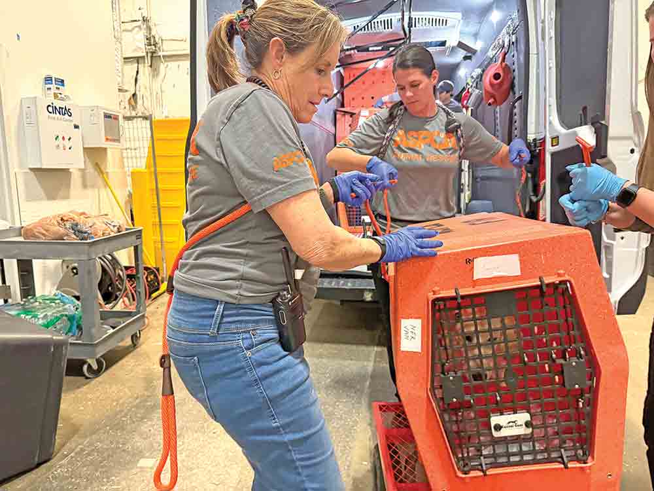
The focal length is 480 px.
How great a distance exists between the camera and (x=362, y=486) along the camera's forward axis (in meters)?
1.87

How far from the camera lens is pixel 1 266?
3188 millimetres

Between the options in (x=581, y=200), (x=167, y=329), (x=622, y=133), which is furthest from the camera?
(x=622, y=133)

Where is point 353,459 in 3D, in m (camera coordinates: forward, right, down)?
(2.04, 0.11, 0.92)

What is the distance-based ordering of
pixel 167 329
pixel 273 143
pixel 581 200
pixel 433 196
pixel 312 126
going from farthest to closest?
pixel 312 126, pixel 433 196, pixel 581 200, pixel 167 329, pixel 273 143

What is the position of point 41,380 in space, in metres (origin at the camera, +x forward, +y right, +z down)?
(1.96, -1.18, 0.56)

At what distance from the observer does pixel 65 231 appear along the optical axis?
2828mm

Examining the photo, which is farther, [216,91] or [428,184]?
[428,184]

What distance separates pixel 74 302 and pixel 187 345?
229cm

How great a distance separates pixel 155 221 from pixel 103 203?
0.66 m

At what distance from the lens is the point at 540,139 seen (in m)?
2.25

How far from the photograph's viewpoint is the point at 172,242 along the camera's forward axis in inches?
205

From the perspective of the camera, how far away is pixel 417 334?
121 centimetres

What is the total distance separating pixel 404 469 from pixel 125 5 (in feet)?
23.8

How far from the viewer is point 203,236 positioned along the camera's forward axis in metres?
1.02

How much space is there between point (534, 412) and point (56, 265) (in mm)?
3745

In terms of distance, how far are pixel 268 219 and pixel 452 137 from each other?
4.50 feet

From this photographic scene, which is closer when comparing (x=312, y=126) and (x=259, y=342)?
(x=259, y=342)

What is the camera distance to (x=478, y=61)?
410 centimetres

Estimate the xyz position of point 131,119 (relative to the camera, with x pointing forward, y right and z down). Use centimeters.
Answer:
(595, -245, -158)

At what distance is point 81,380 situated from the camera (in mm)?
2904

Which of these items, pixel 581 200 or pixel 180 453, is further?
pixel 180 453

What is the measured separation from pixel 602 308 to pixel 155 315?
12.0 ft
